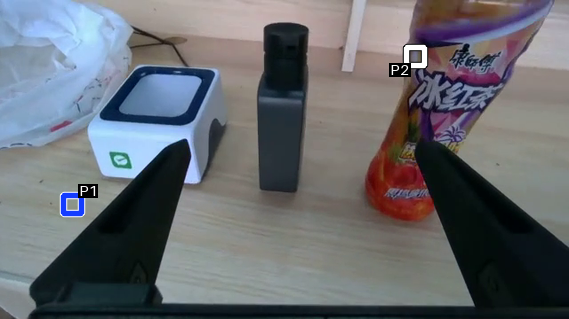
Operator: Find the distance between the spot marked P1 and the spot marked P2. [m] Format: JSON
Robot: {"answer_m": 0.293}
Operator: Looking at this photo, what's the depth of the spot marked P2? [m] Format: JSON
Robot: {"answer_m": 0.174}
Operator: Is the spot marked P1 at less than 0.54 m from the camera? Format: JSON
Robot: {"answer": true}
